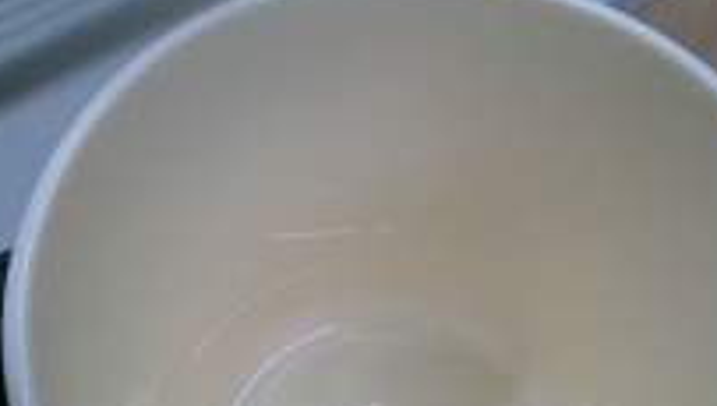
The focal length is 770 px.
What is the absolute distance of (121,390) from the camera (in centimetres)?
8.8

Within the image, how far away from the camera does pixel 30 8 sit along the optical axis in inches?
9.47

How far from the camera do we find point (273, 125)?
0.100 m

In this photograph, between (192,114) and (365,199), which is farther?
(365,199)

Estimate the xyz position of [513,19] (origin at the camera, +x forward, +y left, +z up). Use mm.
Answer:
(96, -19, 22)

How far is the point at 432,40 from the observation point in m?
0.099

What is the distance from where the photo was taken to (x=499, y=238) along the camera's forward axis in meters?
0.121

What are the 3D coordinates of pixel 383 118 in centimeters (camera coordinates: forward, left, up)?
(10.7, -0.3, 1.2)

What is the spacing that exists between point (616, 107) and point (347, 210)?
0.141ft

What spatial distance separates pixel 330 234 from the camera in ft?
0.402

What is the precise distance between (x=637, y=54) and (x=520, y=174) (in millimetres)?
25

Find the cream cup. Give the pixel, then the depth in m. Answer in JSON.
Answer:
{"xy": [439, 323], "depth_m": 0.137}

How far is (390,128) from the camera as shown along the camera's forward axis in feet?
0.358

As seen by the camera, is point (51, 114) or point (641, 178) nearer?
point (641, 178)

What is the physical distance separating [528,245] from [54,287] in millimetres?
71

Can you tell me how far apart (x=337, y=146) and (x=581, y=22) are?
0.118 ft

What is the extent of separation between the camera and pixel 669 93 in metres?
0.091
